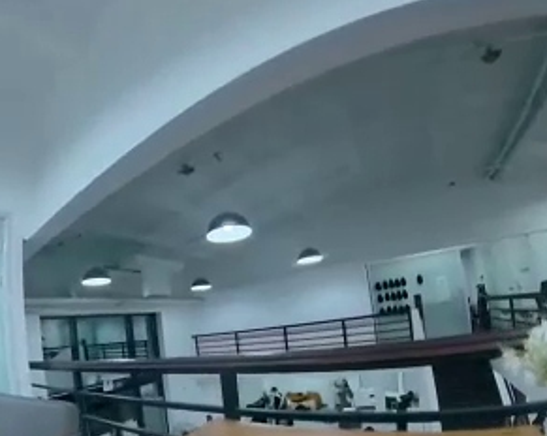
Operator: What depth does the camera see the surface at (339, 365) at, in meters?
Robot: 0.852 meters
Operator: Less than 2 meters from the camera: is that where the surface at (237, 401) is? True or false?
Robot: true
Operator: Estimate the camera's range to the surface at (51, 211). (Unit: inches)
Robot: 75.1 inches
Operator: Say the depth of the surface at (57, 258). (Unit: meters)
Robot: 4.596 meters
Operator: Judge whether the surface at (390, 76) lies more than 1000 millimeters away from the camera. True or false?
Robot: true
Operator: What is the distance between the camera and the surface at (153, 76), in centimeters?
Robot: 161.1 centimeters
